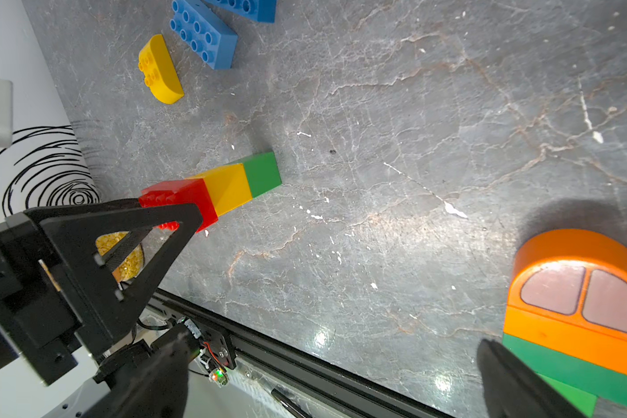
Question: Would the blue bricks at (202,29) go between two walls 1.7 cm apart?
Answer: No.

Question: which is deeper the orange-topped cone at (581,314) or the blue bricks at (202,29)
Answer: The blue bricks.

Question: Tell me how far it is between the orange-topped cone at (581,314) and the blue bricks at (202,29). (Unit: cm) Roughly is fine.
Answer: ~33 cm.

